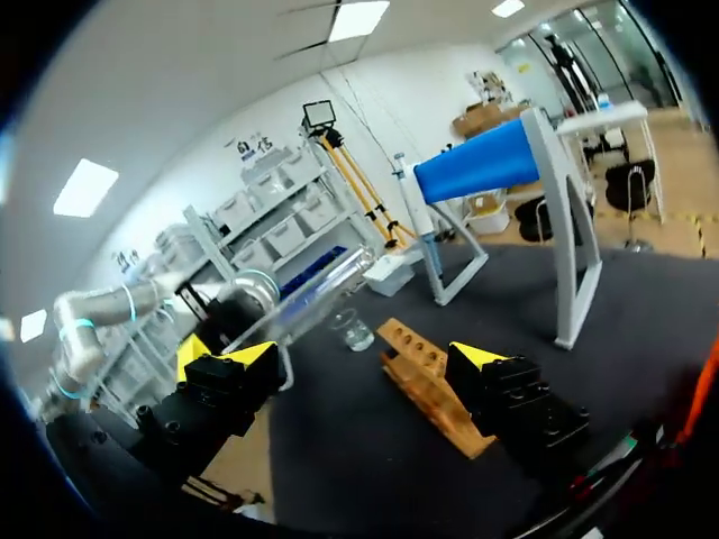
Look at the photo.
(1) Depth check: which is nearer the camera, the point at x=385, y=382 or the point at x=252, y=101?
Solution: The point at x=385, y=382
(2) Is the point at x=467, y=216 or is the point at x=472, y=268 the farther one from the camera?
Solution: The point at x=467, y=216
(3) Answer this for the image: the point at x=319, y=65 closer to the camera than the point at x=513, y=99? Yes or no?
Solution: Yes
(4) Guess how far the point at x=194, y=197 is from the lens. Give it in m.
Solution: 1.96 meters
(5) Please estimate how far the point at x=467, y=216 lies from the point at x=319, y=65. Give it in m.
Solution: 2.48 meters
